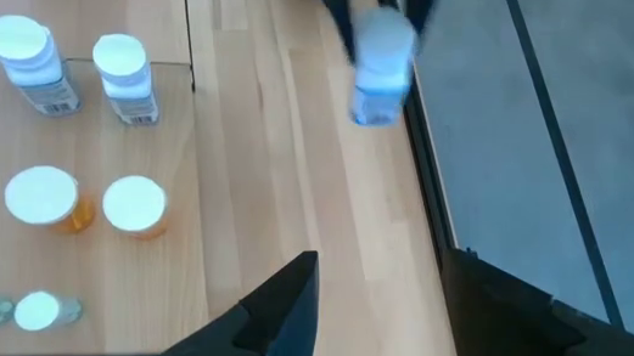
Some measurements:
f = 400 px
With pixel columns counted from the left edge, is the white bottle at (20,40)'s column minus the centre column positive or negative?
negative
I want a half-size crop that excludes the white cap at (41,190). Which half do I discard, right or left?
left
With pixel rows counted downward from the top edge, which has the smaller row number, the white cap at (41,190) or the white bottle at (20,40)?
the white bottle
